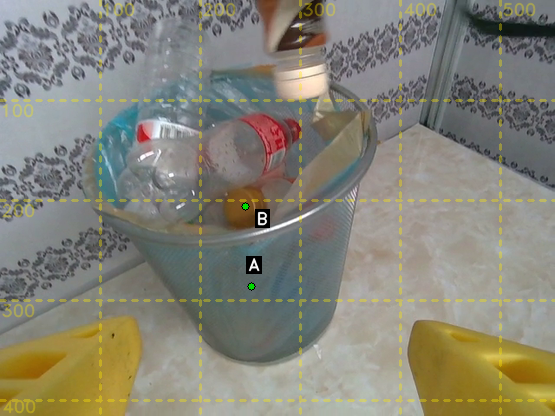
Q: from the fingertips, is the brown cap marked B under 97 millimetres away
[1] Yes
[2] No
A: 2
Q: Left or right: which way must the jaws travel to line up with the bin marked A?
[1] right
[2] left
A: 2
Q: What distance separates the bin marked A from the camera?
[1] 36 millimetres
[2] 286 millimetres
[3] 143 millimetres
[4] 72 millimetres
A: 2
